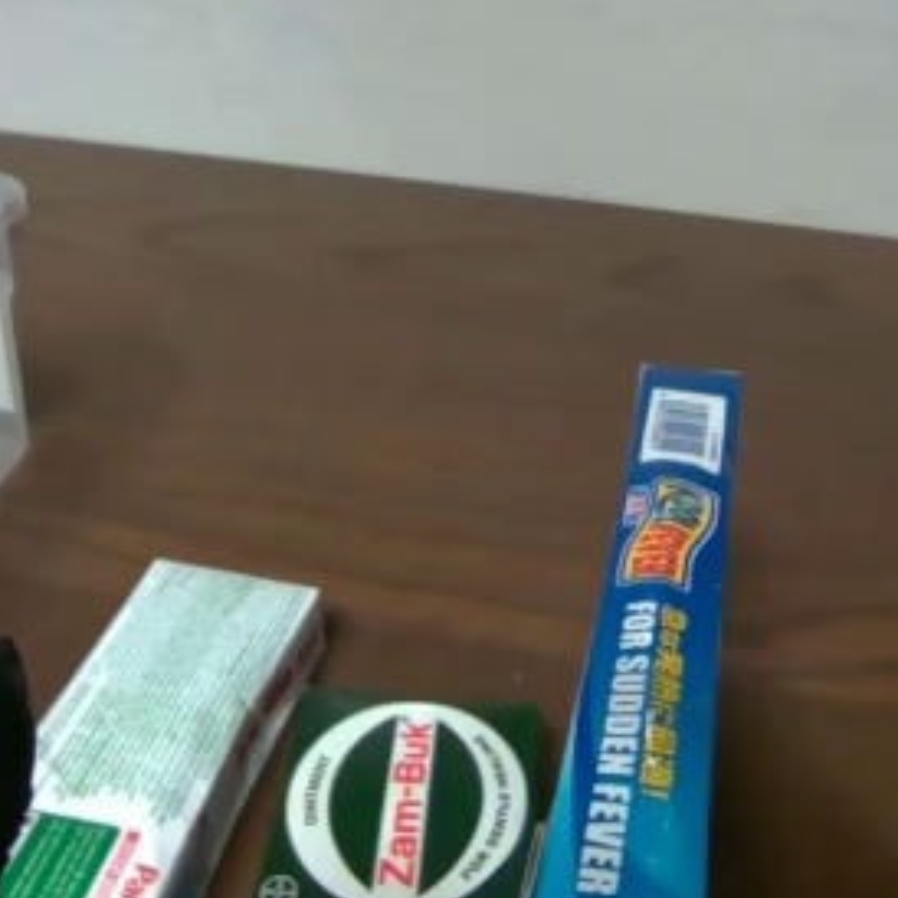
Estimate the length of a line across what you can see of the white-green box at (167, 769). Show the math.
True size ≈ 5.3 cm
Opposite edges: (47, 712), (245, 807)
Size in pixels = √((245 − 47)² + (807 − 712)²) = 220 px
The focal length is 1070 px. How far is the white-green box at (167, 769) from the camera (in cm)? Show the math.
Depth = focal length × true size / size in pixels = 1070 × 5.3 / 220 = 25.8 cm
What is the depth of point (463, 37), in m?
0.578
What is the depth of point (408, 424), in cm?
42.1
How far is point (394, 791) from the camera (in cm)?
25.0
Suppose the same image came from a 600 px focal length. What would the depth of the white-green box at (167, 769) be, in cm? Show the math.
Depth = focal length × true size / size in pixels = 600 × 5.3 / 220 = 14.5 cm
